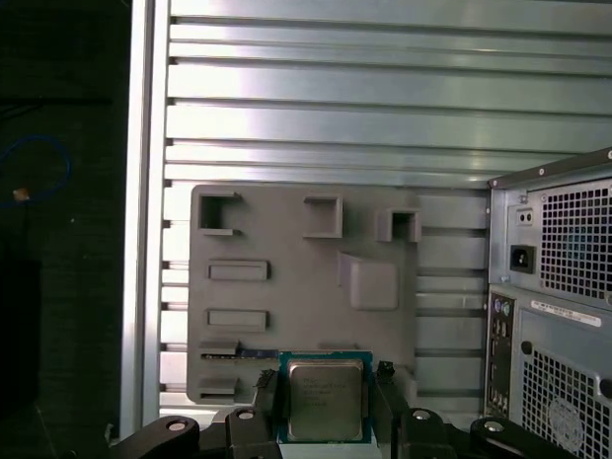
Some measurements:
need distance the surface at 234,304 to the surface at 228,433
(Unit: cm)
27.7 cm
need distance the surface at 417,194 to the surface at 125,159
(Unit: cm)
108.4 cm
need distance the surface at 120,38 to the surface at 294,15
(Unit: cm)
107.7 cm
